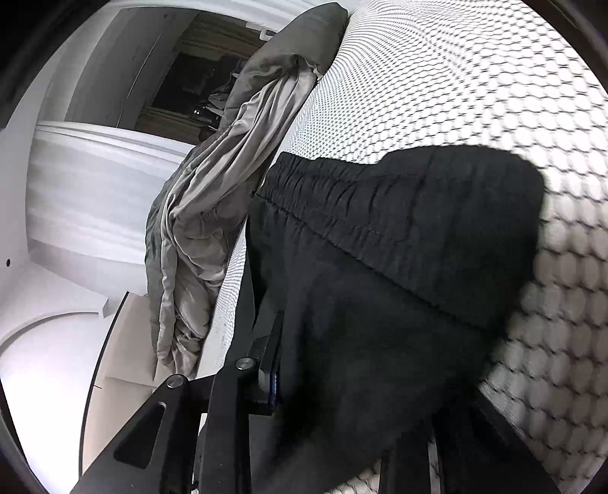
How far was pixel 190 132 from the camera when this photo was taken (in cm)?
298.0

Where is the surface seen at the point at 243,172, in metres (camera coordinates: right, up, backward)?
(-0.204, 0.268, -0.671)

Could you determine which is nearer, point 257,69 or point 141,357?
point 257,69

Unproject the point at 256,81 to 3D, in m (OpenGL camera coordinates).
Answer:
(-0.174, 0.579, -0.590)

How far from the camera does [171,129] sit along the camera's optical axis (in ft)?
9.390

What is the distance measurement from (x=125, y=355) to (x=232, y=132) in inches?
64.62

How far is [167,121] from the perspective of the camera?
2.813 metres

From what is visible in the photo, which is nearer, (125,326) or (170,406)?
(170,406)

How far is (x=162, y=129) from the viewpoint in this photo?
9.190 ft

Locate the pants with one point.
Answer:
(380, 285)

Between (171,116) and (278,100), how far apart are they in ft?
11.866

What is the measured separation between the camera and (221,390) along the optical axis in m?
0.063

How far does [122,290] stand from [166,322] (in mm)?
1718

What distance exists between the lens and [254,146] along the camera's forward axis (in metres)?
0.645

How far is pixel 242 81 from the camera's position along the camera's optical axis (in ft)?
2.007

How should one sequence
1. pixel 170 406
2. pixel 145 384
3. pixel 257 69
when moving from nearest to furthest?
pixel 170 406, pixel 257 69, pixel 145 384

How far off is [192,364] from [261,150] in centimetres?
90.1

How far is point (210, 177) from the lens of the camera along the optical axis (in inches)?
24.97
